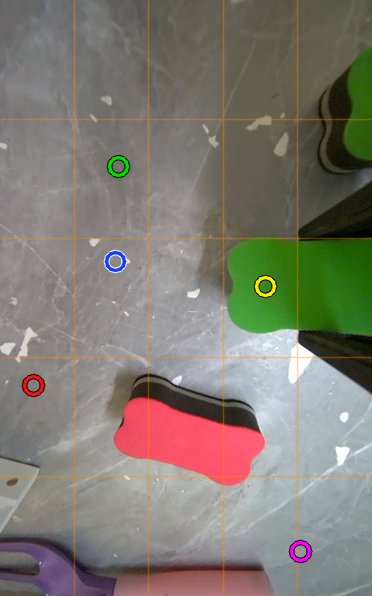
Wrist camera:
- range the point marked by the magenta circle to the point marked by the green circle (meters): 0.27
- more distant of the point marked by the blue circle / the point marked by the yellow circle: point marked by the blue circle
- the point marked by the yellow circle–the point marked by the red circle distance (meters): 0.14
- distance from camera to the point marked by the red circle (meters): 0.14
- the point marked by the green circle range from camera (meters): 0.11
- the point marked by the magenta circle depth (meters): 0.17
